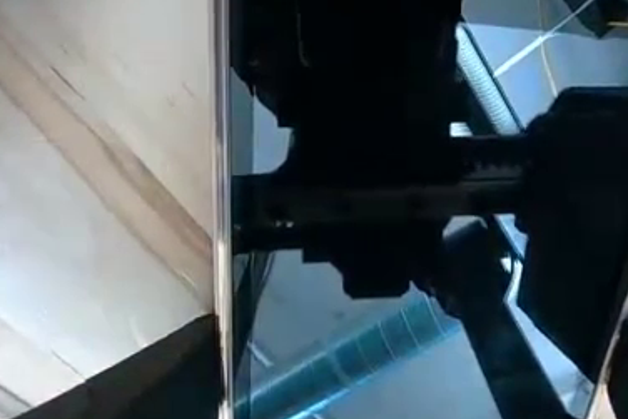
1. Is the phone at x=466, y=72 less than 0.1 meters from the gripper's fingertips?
yes
